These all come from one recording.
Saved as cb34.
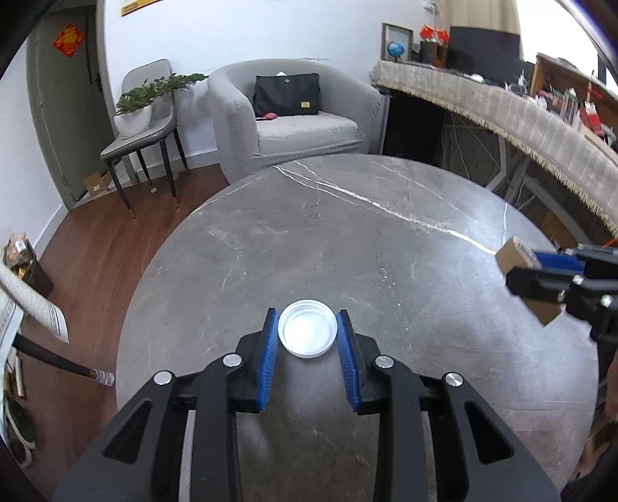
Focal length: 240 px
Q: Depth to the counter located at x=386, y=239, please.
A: about 19.5 cm
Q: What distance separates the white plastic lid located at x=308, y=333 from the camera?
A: about 12.2 cm
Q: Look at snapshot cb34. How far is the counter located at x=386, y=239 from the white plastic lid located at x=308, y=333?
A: about 11.4 cm
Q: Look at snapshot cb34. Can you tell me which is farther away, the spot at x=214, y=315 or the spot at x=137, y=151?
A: the spot at x=137, y=151
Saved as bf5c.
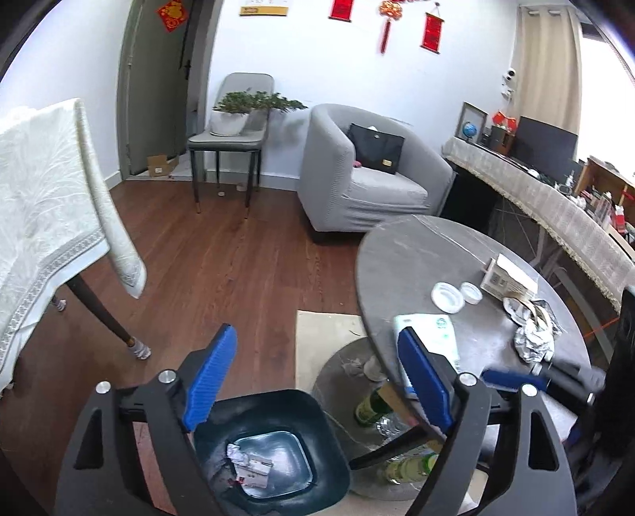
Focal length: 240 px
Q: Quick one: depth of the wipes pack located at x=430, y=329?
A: about 19.0 cm
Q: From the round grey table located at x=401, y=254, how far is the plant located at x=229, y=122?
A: about 120.6 cm
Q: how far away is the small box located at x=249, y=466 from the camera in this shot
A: about 41.6 cm
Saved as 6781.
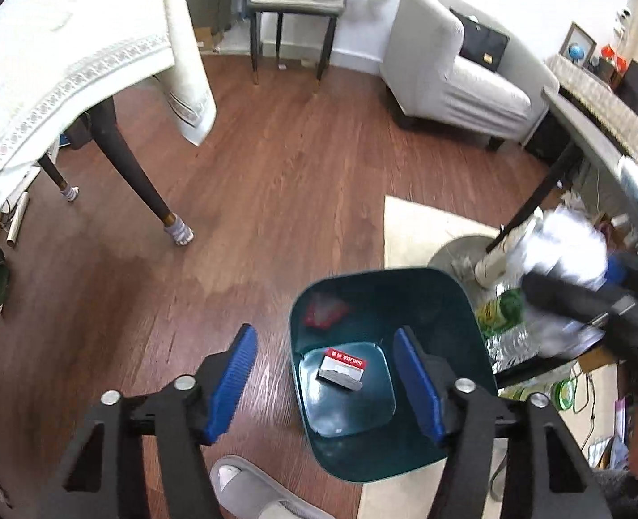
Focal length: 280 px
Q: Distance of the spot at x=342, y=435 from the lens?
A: about 44.1 cm
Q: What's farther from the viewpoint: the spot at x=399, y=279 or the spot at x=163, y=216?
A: the spot at x=163, y=216
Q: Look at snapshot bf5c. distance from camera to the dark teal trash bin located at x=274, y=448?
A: about 48.0 cm
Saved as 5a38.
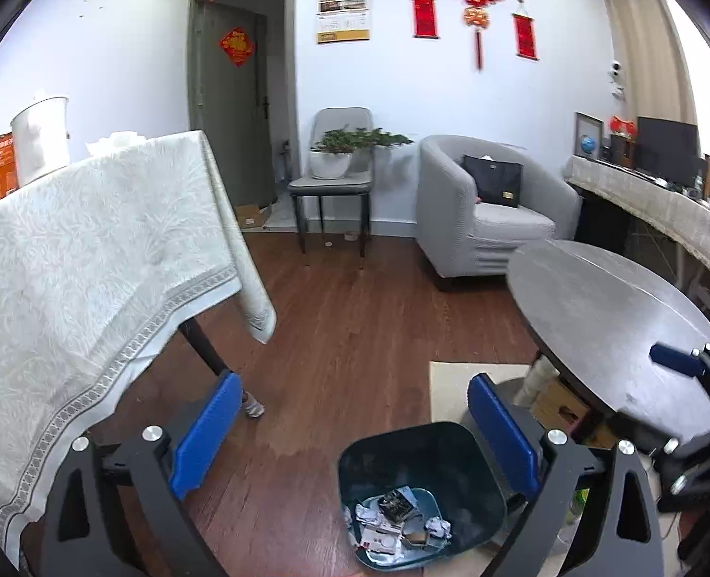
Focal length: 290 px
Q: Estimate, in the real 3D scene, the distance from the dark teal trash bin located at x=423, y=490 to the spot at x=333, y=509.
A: about 21.3 cm
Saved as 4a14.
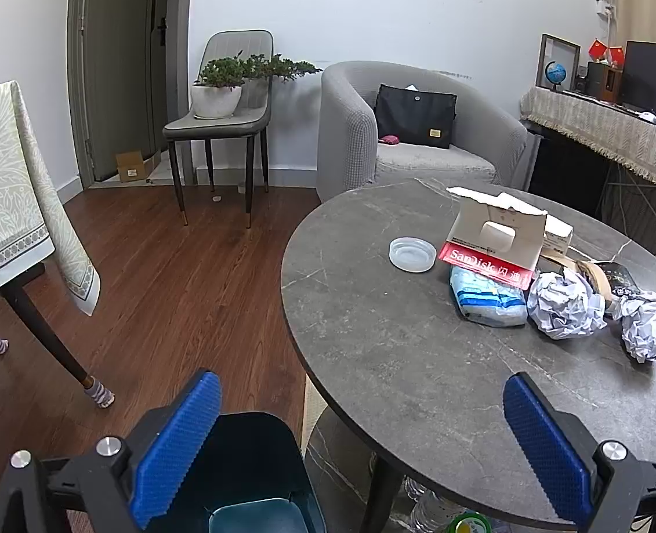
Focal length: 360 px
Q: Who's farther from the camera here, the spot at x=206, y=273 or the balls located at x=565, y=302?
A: the spot at x=206, y=273
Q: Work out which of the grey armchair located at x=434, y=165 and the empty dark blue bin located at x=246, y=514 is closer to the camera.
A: the empty dark blue bin
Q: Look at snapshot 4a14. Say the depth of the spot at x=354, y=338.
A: about 22.2 cm
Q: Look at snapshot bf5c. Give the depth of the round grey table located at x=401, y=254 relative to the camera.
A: about 31.5 cm
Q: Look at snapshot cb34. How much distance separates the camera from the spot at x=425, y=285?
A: about 16.2 cm
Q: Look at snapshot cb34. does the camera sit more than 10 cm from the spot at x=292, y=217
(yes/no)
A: yes
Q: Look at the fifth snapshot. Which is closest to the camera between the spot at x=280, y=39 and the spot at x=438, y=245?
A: the spot at x=438, y=245
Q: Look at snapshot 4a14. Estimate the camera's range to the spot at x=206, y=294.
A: about 108.4 cm
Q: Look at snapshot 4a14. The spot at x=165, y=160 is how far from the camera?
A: about 231.0 cm
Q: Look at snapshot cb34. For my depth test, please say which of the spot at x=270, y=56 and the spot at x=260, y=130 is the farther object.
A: the spot at x=270, y=56
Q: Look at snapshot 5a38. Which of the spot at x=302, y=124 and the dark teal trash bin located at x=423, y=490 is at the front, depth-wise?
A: the dark teal trash bin located at x=423, y=490
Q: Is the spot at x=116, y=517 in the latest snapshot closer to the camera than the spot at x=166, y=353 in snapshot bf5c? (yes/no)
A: yes
